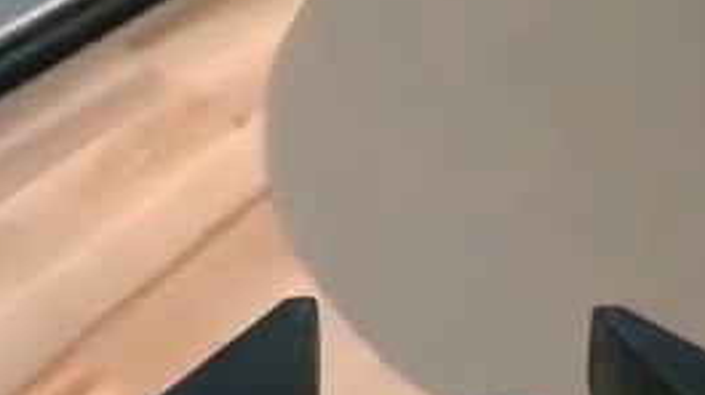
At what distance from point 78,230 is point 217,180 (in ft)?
0.228

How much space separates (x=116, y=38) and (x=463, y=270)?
0.225m

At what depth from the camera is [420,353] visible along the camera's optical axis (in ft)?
1.284

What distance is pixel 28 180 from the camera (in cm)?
42.8

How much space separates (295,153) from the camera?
43.9 cm

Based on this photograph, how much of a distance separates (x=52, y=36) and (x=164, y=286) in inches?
6.15

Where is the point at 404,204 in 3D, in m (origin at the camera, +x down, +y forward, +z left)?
(0.003, 0.427, -0.026)

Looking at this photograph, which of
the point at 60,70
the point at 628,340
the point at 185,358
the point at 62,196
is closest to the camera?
the point at 628,340

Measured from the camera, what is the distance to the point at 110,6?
18.58 inches

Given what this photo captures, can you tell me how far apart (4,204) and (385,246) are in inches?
7.28

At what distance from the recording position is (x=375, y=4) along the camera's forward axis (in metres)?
0.485

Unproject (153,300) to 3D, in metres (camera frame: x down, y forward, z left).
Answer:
(0.047, 0.401, 0.091)

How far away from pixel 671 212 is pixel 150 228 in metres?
0.257

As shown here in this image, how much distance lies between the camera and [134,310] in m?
0.398

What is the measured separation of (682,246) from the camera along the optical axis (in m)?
0.419

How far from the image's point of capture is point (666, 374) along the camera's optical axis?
0.083 m

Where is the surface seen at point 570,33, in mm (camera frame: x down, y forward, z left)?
(-92, 480, -122)

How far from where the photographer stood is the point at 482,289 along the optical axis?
0.406 m

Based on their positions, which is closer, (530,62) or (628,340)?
(628,340)

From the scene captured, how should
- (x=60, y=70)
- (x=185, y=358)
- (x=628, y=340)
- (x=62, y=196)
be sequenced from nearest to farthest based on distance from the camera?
(x=628, y=340)
(x=185, y=358)
(x=62, y=196)
(x=60, y=70)

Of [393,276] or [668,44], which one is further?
[668,44]

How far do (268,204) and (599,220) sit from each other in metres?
0.163

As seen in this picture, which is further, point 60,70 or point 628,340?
point 60,70
